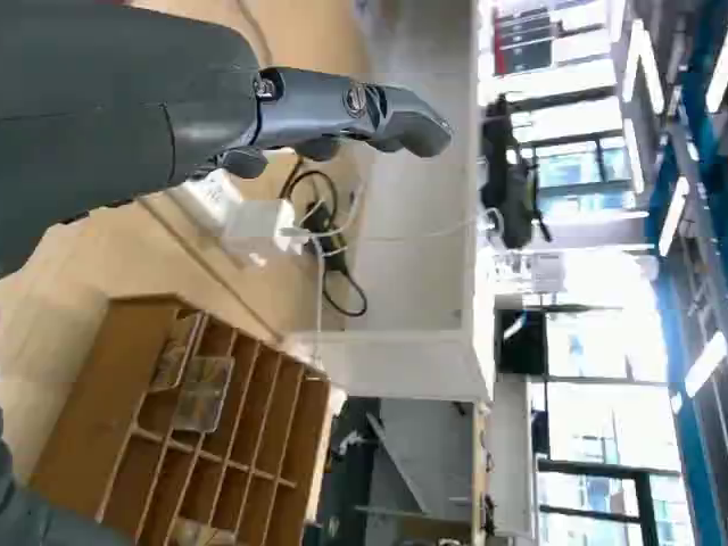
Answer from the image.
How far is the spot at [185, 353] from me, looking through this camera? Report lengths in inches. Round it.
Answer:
12 in
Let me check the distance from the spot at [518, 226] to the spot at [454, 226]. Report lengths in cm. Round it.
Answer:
13 cm
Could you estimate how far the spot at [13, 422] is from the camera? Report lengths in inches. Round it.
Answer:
11 in
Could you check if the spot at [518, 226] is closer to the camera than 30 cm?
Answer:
nope
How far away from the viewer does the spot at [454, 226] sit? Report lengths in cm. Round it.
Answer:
83 cm
